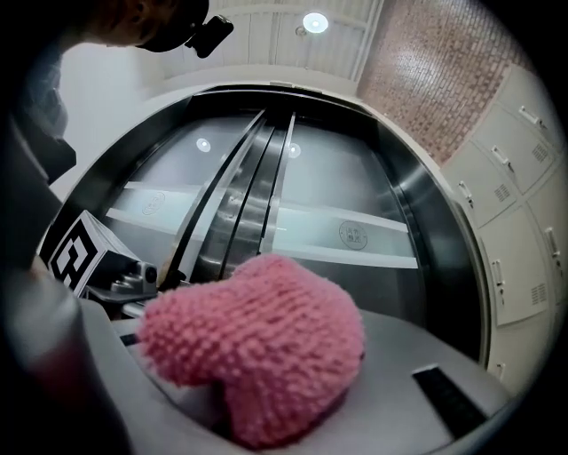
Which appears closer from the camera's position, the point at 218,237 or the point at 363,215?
the point at 218,237

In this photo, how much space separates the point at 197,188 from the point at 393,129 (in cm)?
135.2

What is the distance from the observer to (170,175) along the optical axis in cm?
45.3

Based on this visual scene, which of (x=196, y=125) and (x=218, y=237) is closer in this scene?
(x=218, y=237)

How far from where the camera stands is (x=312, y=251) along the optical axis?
0.404 meters

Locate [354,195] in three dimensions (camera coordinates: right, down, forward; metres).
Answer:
(0.318, -0.148, 0.560)

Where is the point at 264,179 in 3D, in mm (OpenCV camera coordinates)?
(-75, -185, 491)

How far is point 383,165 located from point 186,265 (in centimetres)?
116.4

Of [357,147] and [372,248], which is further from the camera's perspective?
[357,147]

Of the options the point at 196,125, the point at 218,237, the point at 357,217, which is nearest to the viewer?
the point at 218,237

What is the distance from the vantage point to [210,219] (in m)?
0.378

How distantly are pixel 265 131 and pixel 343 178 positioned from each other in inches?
21.17

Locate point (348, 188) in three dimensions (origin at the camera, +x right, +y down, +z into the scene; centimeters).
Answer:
(29.4, -17.9, 57.2)

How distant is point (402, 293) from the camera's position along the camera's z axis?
363 millimetres

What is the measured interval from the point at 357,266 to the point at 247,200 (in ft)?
1.382

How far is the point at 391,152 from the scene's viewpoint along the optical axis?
0.717m

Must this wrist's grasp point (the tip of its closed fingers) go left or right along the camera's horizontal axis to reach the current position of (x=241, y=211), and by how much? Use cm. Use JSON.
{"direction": "left", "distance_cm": 12.6}

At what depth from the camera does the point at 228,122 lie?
2.455ft

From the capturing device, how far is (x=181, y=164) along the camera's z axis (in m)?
0.490

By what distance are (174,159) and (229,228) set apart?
0.523 meters

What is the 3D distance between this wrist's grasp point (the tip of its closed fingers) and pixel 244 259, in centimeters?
25.2

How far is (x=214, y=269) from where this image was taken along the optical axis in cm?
31.0

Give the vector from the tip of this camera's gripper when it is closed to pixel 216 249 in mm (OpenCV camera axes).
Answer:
(-176, 5, 231)

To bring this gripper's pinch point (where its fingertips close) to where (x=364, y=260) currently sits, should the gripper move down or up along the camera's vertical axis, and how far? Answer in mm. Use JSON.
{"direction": "down", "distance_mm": 60}

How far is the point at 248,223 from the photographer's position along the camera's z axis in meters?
0.391

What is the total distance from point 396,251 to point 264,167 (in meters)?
0.637

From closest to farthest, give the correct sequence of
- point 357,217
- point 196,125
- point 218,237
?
point 218,237 → point 357,217 → point 196,125
